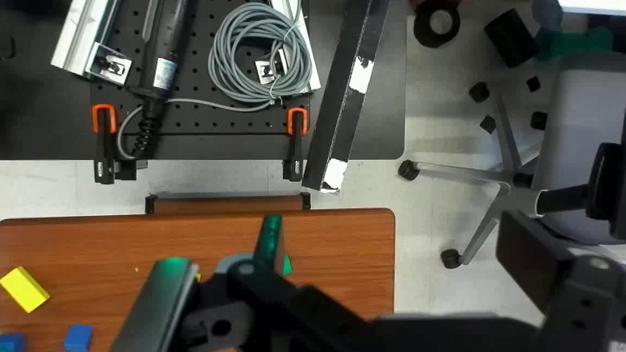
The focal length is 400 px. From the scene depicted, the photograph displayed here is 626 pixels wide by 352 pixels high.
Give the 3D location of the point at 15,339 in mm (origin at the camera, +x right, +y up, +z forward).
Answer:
(-421, -232, 576)

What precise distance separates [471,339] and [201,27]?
1.897 ft

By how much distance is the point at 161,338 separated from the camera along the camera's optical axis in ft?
0.282

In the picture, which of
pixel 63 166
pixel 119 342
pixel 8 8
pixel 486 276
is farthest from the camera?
pixel 486 276

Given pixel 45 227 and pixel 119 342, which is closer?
pixel 119 342

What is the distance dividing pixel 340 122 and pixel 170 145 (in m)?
0.251

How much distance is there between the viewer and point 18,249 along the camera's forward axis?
1.905ft

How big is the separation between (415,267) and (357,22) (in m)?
1.095

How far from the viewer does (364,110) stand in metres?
0.625

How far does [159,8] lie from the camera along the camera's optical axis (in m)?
0.536

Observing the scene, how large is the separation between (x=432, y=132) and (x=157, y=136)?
3.536 feet

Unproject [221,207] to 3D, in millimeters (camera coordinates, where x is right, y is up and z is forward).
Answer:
(-277, -95, 1217)

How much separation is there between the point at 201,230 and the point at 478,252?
1.208 metres

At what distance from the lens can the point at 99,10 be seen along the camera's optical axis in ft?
1.736

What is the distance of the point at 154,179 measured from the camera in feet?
4.219

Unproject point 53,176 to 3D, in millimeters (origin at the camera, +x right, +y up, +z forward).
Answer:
(-803, -1, 1260)

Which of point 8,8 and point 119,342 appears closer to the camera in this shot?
point 119,342

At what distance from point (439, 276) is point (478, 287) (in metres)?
0.169

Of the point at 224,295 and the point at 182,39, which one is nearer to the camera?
the point at 224,295

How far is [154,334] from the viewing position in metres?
0.087

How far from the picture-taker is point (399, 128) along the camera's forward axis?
0.634 meters

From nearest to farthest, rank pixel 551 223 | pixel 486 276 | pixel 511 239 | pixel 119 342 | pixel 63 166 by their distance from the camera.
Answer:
pixel 119 342 < pixel 511 239 < pixel 551 223 < pixel 63 166 < pixel 486 276

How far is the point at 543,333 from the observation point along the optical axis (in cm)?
7.8
